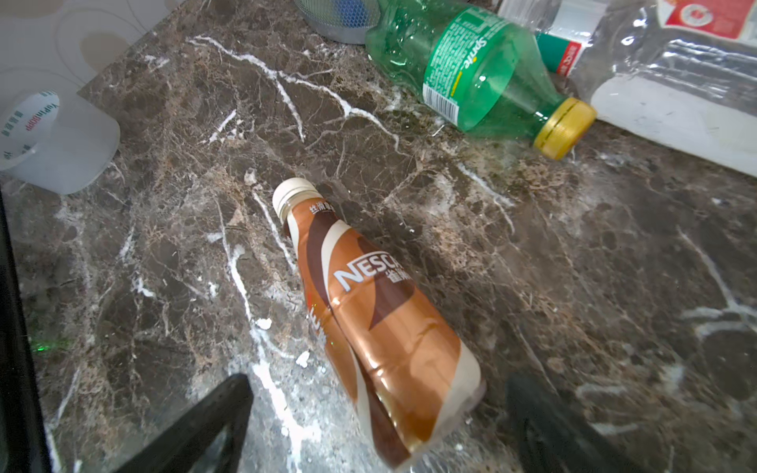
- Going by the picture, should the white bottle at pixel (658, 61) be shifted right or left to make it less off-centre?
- left
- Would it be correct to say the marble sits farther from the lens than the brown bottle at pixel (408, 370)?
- yes
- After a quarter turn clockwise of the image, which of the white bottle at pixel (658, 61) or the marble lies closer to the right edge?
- the white bottle
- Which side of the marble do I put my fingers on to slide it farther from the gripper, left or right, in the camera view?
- left
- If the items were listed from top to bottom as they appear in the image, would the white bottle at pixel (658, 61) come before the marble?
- yes
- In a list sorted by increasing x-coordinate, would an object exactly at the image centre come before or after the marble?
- before
